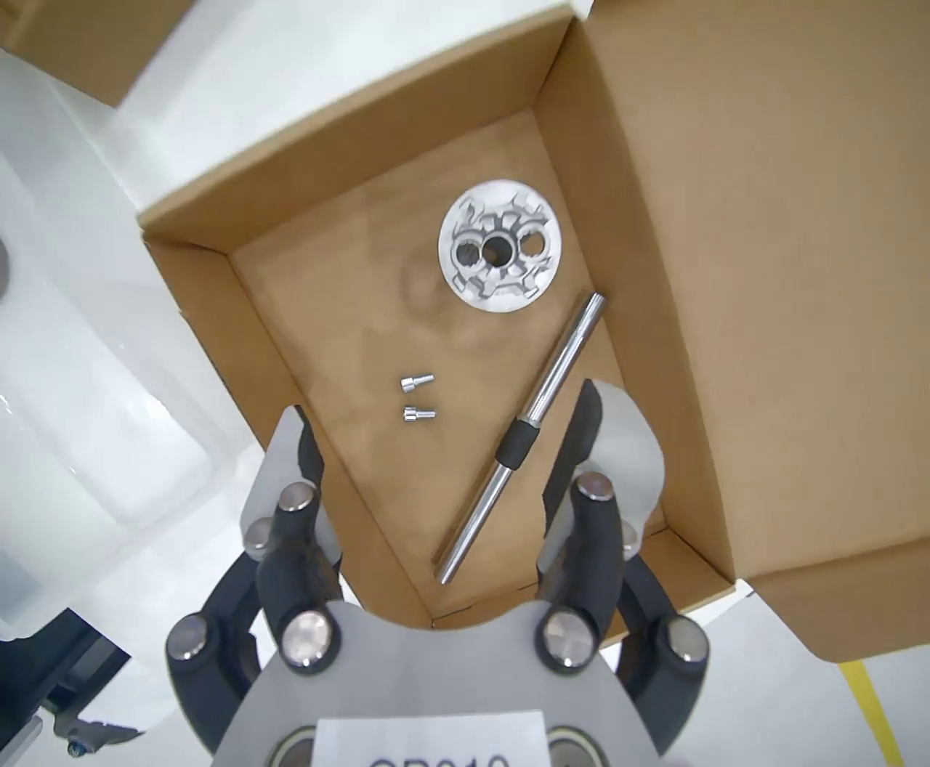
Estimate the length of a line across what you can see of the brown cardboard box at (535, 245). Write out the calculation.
Physical size ≈ 31.2 cm
Opposite edges: (535, 16), (535, 556)
Size in the image = 556 - 16 = 540 px
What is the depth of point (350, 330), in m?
0.22
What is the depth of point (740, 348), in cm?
16.8
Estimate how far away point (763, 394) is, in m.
0.17
